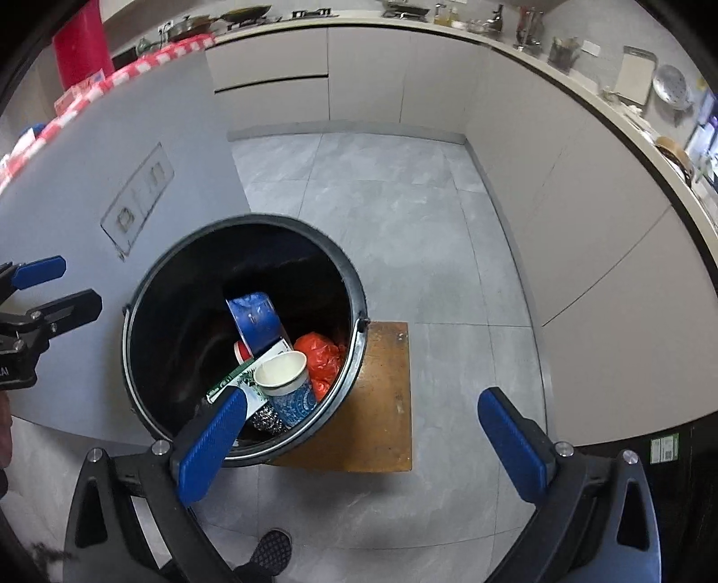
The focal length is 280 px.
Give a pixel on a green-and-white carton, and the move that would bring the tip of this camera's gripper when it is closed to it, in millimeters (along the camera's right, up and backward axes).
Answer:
[238,375], offset (-156, -47, -185)

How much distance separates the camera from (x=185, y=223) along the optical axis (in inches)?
17.09

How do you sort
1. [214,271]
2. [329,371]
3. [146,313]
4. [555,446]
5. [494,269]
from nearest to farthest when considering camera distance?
1. [555,446]
2. [146,313]
3. [214,271]
4. [329,371]
5. [494,269]

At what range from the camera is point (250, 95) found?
1.21 metres

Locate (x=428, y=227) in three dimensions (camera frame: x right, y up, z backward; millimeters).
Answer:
(296, 358, -1152)

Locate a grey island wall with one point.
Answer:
(89, 171)

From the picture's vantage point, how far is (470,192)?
129.1 centimetres

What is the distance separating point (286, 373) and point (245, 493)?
0.70 m

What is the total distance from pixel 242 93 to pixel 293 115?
0.38m

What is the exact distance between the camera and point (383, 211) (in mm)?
1181

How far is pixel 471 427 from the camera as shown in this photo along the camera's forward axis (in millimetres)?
788

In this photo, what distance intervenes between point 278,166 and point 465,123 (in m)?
1.19

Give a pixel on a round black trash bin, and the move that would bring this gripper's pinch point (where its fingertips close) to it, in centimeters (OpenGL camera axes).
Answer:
(134, 354), offset (-22.2, -0.8, -6.9)

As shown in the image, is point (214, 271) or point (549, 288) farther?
point (549, 288)

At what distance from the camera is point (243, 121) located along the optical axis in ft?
4.52

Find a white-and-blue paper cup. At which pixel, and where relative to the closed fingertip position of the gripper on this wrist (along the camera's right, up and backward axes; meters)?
[287,381], offset (-0.080, -0.041, -0.149)

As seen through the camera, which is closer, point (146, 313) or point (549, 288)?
point (146, 313)

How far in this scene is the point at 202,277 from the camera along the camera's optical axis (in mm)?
289

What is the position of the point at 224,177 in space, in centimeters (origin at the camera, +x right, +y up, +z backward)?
(-33.5, 32.0, -55.7)

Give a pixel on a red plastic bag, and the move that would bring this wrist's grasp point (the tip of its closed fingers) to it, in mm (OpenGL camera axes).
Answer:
(323,359), offset (-52, -31, -230)

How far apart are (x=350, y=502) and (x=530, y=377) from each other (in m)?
0.76

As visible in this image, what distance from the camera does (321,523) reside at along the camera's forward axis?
0.64 metres

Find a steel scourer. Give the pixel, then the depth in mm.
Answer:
(264,417), 323 mm
